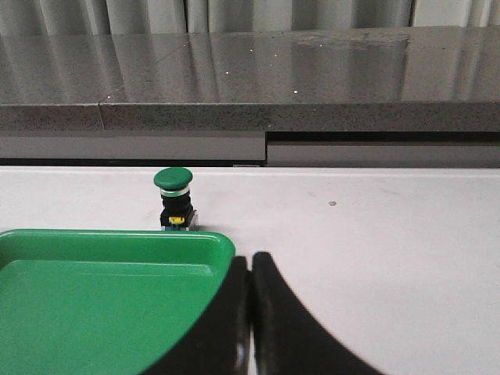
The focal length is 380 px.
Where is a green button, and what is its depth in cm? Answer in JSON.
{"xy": [170, 179], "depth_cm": 37.5}
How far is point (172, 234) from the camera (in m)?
0.377
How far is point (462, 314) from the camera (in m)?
0.316
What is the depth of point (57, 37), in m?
1.005
